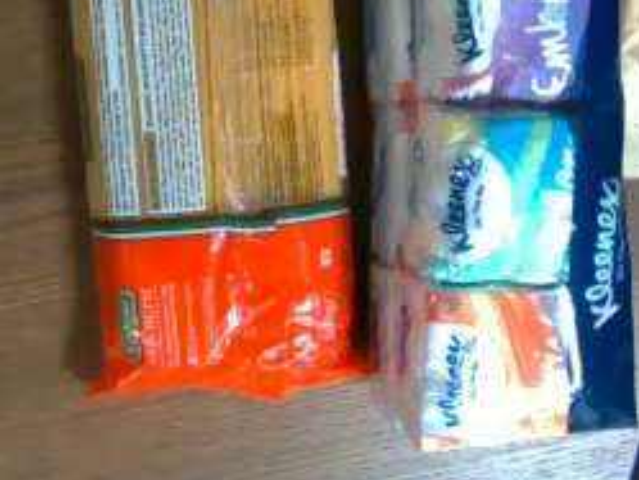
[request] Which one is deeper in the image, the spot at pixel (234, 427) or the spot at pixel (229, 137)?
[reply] The spot at pixel (234, 427).
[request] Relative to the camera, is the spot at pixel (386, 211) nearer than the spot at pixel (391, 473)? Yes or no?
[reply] Yes.
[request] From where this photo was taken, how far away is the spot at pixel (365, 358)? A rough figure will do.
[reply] Approximately 299 mm.
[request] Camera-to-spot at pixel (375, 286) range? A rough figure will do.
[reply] Approximately 294 mm.
